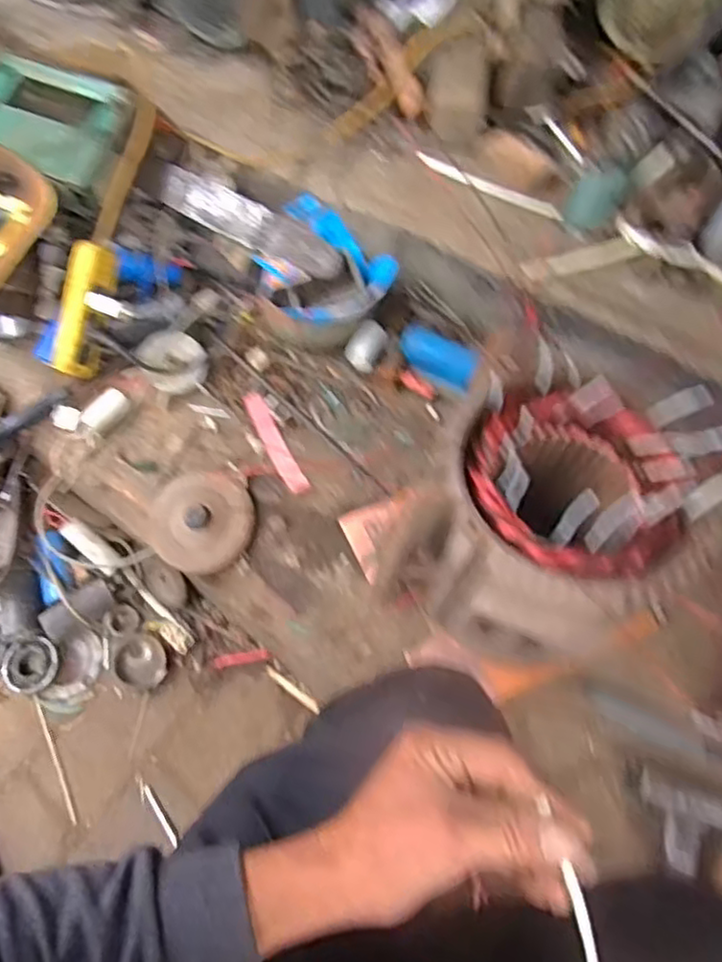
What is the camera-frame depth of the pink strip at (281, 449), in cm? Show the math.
Edges: (249, 392), (301, 494)
Physical size across the view ≈ 16.5 cm
Size in the image = √((301 - 249)² + (494 - 392)²) = 114 px
Focal length ≈ 670 px
Distance = focal length · physical size / size in the image = 670 · 16.5 / 114 = 97.0 cm
